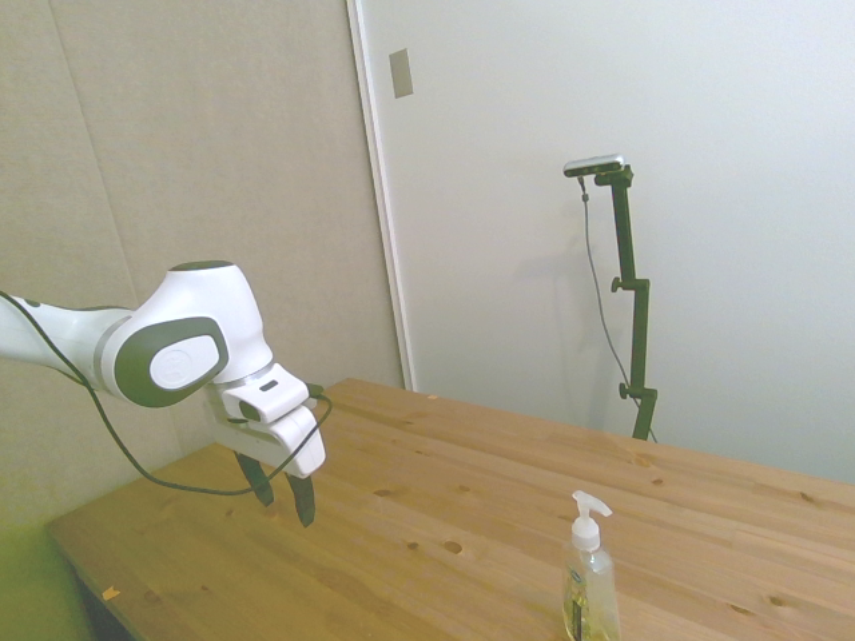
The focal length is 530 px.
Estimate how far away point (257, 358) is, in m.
0.605
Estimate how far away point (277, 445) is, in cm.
61.2
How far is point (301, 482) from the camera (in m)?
0.645
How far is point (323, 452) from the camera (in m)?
0.616
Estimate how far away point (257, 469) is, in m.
0.710
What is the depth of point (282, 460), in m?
0.617
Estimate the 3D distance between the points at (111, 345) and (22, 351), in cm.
9.3
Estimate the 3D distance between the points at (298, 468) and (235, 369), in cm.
13.3
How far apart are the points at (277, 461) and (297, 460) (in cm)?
5.0
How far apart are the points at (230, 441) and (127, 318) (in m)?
0.224
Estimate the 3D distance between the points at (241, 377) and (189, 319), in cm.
9.3
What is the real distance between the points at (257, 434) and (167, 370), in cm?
16.0
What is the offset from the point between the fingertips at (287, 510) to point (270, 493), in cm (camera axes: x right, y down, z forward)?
-3.1, -1.5, 2.5
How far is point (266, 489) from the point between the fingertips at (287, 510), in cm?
4.5
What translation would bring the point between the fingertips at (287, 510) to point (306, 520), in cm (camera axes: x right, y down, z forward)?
3.3, -0.1, -3.5
